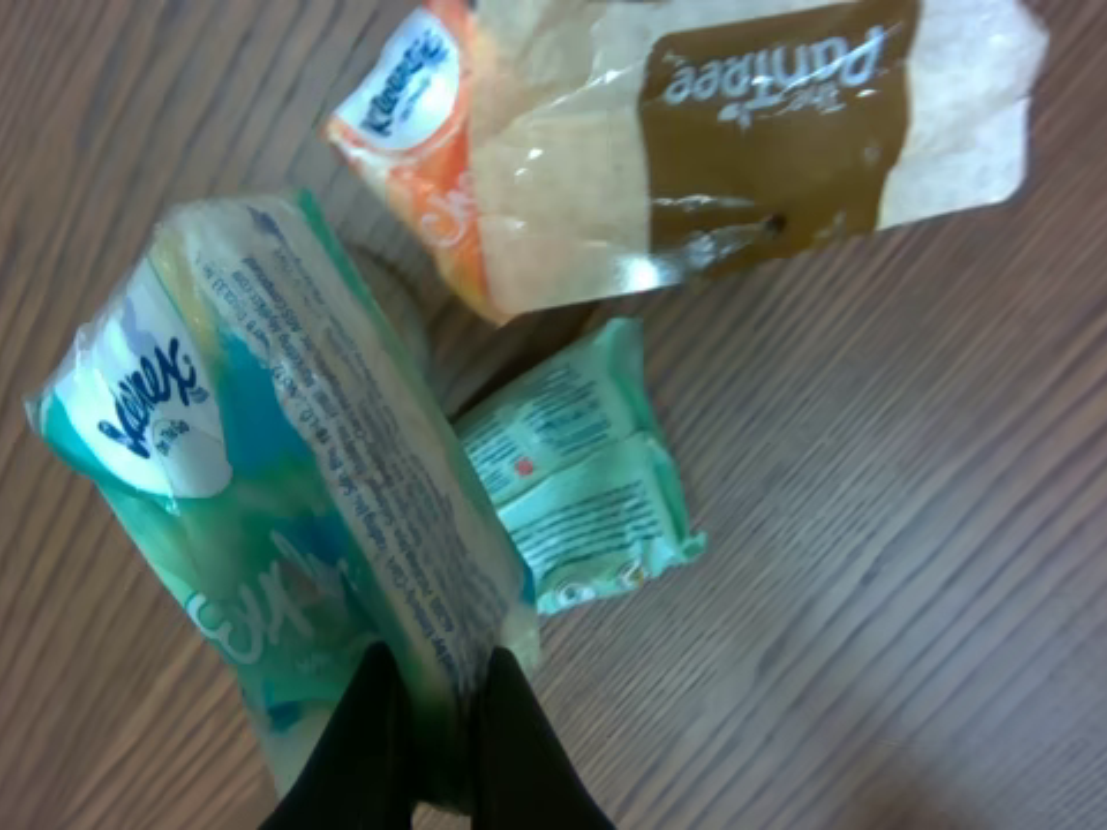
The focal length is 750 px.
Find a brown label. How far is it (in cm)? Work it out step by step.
Position in the image: (773, 102)
Edges: (649, 149), (907, 125)
Size in the image = √((907 - 649)² + (149 - 125)²) = 259 px
Physical size ≈ 6.9 cm
Distance from the camera = focal length × physical size / size in the image = 750 × 6.9 / 259 = 20.0 cm
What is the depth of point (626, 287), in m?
0.205
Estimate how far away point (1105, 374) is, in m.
0.226
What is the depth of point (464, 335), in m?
0.234
